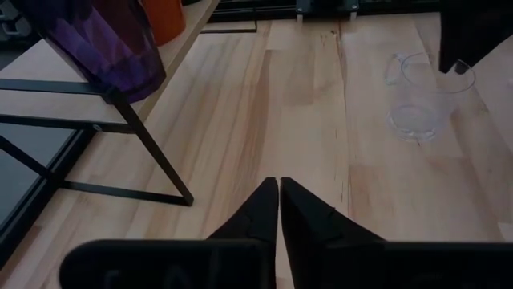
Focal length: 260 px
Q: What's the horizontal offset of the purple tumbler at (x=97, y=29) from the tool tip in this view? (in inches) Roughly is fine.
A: 5 left
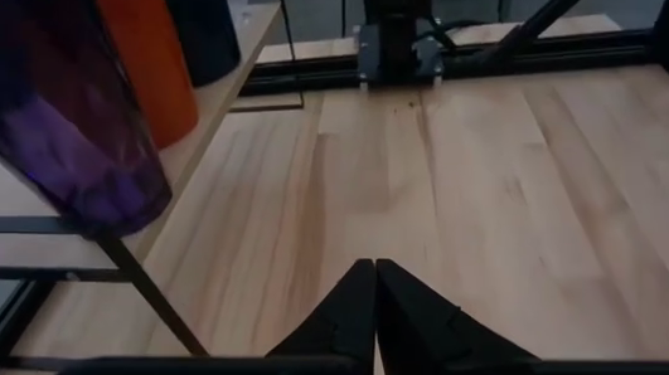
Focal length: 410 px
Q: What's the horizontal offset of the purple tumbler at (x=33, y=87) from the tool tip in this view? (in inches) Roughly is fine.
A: 6 left
